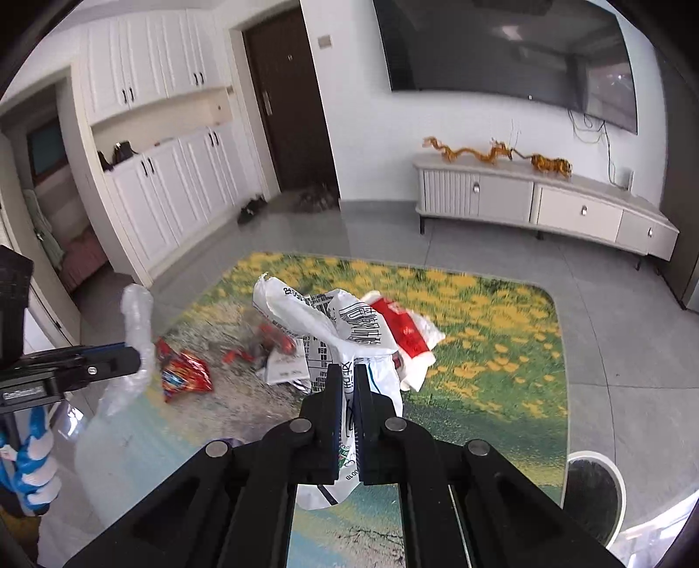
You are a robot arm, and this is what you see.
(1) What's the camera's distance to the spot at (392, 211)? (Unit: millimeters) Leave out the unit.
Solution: 1731
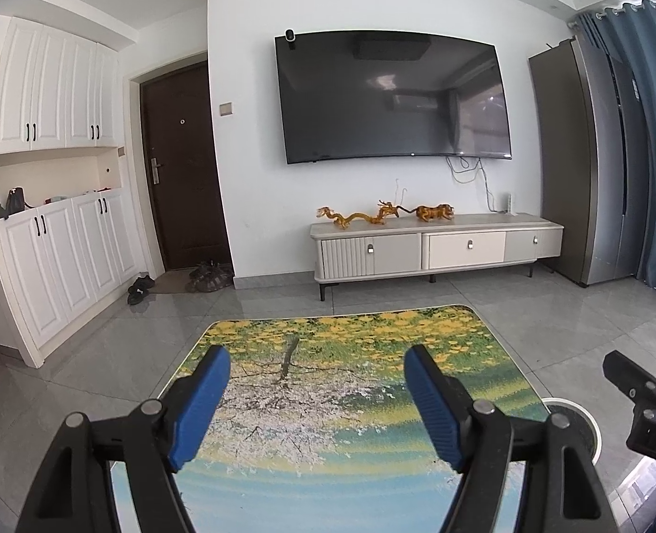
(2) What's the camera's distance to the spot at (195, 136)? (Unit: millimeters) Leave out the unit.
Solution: 2244
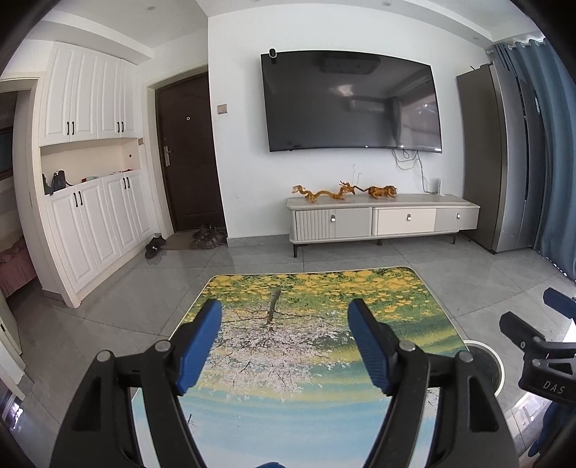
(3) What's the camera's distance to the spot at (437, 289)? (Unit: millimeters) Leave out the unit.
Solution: 1132
